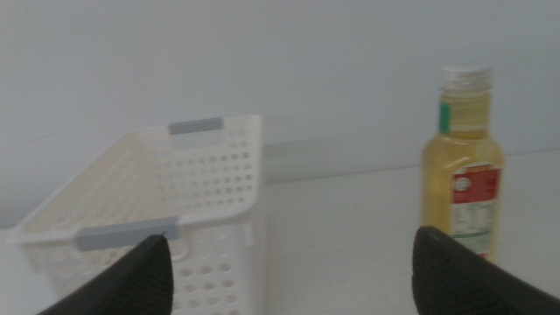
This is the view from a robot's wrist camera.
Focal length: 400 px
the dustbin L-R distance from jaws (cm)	left 9.8
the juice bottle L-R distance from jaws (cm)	right 14.1
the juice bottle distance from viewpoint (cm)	31.5
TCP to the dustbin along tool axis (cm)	40.1
